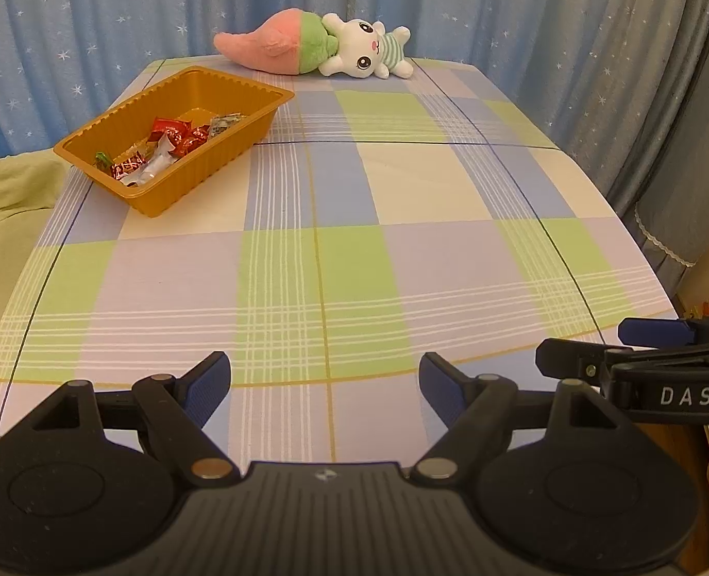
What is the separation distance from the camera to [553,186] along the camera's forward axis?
1.666 ft

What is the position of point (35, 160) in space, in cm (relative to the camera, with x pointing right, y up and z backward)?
(-84.3, 32.9, -71.7)

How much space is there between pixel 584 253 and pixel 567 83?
76.9 cm

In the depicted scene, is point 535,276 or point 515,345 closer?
point 515,345

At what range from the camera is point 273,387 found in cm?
29.0

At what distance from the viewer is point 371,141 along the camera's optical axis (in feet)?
1.706

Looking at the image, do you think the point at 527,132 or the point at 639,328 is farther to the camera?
the point at 527,132

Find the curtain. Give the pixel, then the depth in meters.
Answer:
(78, 16), 0.569 meters

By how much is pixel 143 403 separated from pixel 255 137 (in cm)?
45.9

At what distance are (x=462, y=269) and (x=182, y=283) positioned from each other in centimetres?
27.9

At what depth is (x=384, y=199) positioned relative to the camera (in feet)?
1.460

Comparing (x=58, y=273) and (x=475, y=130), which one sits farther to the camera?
(x=475, y=130)

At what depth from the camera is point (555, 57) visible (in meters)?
0.837

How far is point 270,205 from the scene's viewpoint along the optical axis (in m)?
0.417

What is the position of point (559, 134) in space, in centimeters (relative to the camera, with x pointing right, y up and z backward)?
(73.6, 52.4, -114.0)

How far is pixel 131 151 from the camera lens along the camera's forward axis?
0.452m

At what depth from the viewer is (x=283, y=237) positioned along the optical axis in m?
0.390
